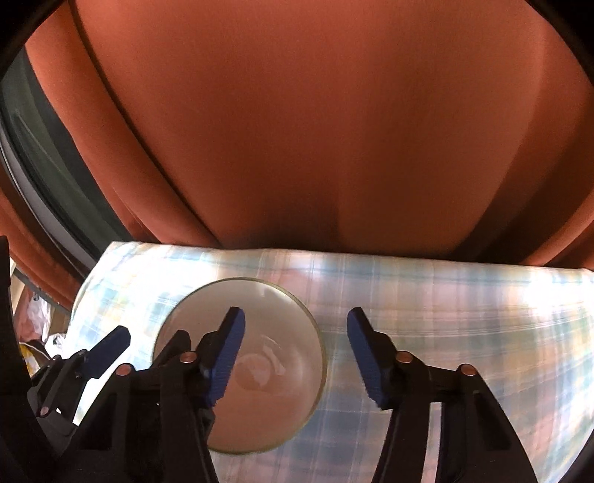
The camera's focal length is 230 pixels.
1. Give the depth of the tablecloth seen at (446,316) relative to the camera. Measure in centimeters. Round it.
approximately 19 centimeters
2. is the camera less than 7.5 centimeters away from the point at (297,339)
no
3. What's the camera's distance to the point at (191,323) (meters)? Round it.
approximately 0.16 meters
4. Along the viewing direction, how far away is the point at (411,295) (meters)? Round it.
approximately 0.21 meters
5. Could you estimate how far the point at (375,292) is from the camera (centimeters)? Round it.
approximately 21 centimeters
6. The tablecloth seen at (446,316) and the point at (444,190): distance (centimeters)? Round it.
approximately 12 centimeters
